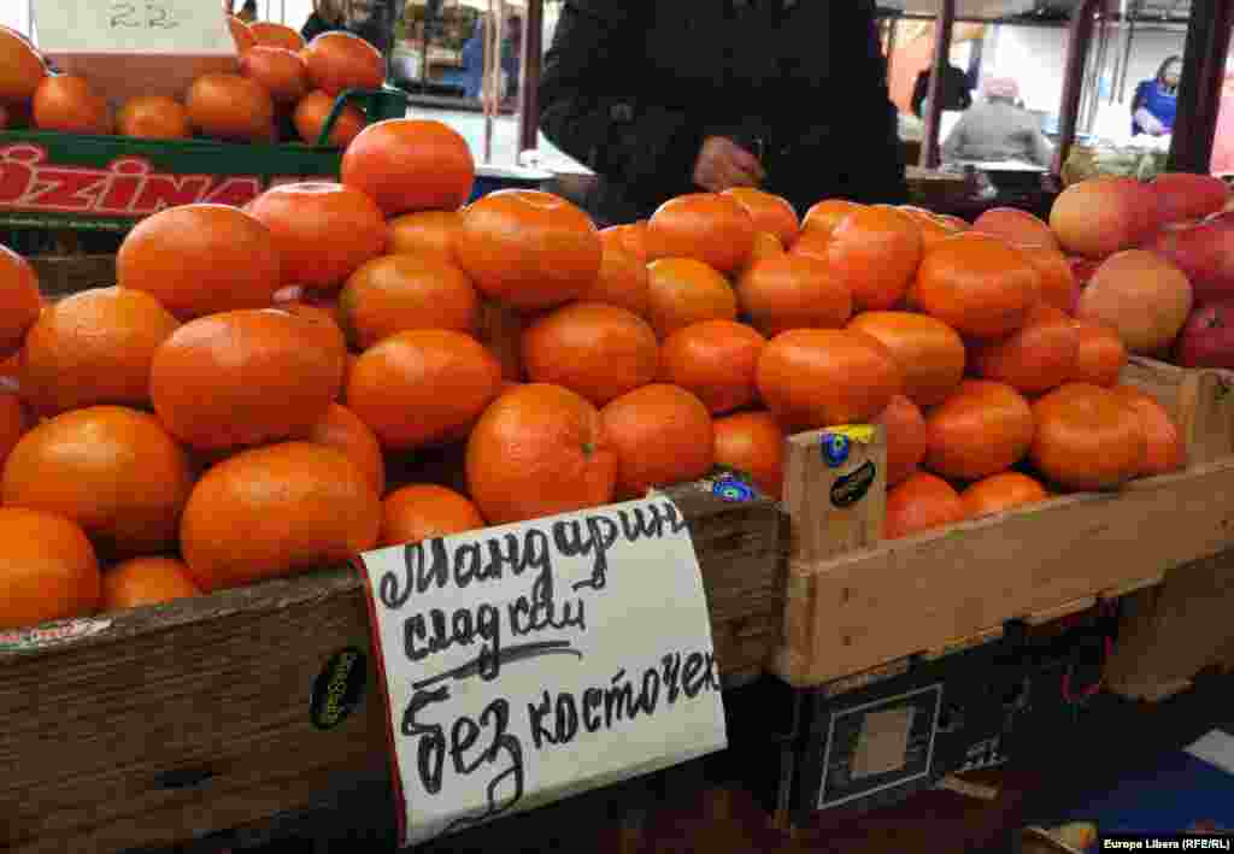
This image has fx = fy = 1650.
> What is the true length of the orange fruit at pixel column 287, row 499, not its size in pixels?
approximately 0.07 meters
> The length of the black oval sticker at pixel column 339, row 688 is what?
approximately 0.03 meters
